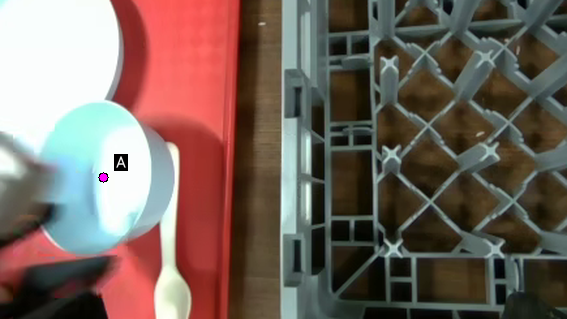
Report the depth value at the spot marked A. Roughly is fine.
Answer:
373 millimetres
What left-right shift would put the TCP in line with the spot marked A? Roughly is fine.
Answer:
Left 176 millimetres
